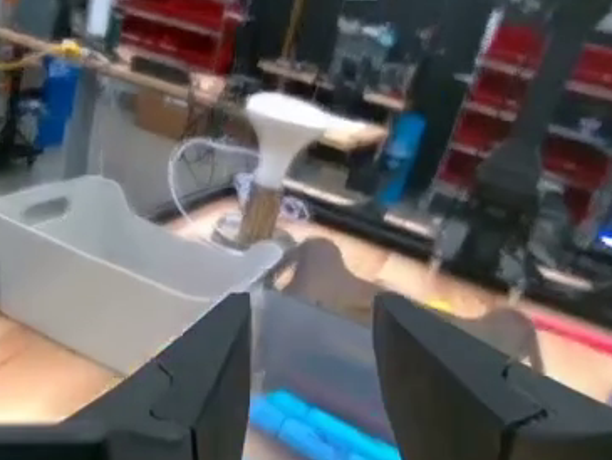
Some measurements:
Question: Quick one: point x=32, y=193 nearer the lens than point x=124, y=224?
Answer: yes

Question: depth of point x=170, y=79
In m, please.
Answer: 2.31

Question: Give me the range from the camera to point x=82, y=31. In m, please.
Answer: 2.72

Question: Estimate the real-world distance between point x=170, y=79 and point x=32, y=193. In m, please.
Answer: 2.03

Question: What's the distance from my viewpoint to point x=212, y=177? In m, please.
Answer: 0.85

